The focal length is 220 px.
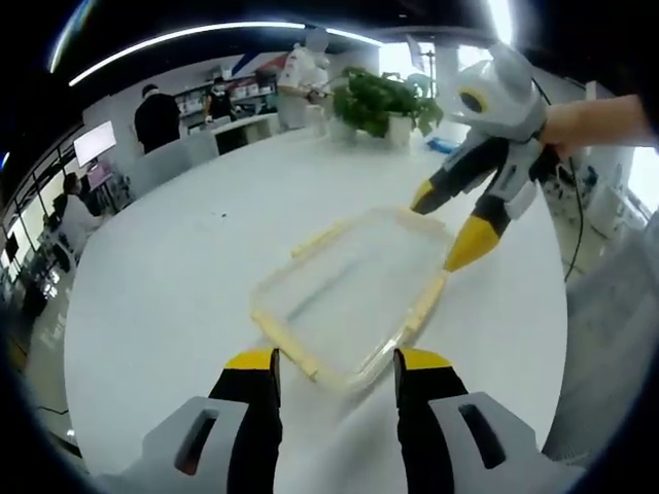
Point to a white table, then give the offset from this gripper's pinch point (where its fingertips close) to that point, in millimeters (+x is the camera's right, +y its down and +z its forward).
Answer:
[185, 278], offset (-214, -8, 138)

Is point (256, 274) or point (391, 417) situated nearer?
point (391, 417)

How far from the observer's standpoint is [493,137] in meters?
0.144

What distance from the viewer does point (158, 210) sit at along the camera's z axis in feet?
1.550

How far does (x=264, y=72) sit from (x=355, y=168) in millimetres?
4364

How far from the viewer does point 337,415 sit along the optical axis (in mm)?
136

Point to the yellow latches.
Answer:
[424,298]

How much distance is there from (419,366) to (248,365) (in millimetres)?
76

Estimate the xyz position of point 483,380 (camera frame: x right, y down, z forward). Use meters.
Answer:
(0.132, 0.118, 0.136)

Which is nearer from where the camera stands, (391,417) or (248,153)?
(391,417)

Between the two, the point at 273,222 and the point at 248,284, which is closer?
the point at 248,284

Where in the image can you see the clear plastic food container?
(355, 304)

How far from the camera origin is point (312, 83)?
1.133m

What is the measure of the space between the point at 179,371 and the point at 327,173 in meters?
0.477

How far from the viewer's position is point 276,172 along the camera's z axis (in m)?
0.541

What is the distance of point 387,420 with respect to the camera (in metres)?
0.128

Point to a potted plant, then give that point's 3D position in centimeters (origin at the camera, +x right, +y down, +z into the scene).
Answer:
(379, 103), at (12.7, -42.1, 52.7)

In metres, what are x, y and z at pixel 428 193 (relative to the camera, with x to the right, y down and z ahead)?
(0.095, -0.056, 0.205)

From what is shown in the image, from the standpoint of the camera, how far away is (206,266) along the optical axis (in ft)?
0.917

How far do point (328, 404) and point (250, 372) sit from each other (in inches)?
4.02

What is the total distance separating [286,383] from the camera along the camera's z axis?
0.521ft
